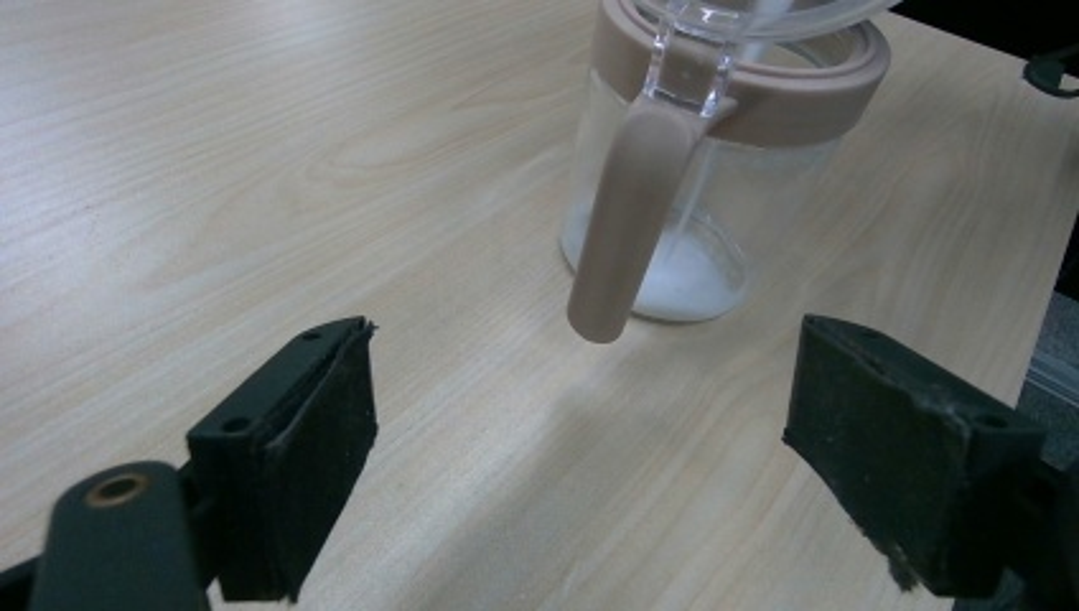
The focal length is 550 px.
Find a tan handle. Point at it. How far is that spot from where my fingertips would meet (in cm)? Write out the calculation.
Where the fingertips would meet: at (586, 342), depth ≈ 11.4 cm
Tan handle: at (652, 146), depth ≈ 11.9 cm
Forward = object depth - fingertip depth = 11.9 - 11.4 = 0.5 cm
Right of the fingertips ≈ 1.5 cm
Down from the fingertips ≈ -4.2 cm
Total distance = sqrt(forward^2 + right^2 + down^2) = sqrt(0.5^2 + 1.5^2 + (-4.2)^2) = 4.5 cm
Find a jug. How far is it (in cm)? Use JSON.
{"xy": [731, 82], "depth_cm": 12.7}
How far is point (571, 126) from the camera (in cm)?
27.7
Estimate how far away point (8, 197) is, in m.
0.20
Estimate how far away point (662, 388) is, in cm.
18.1
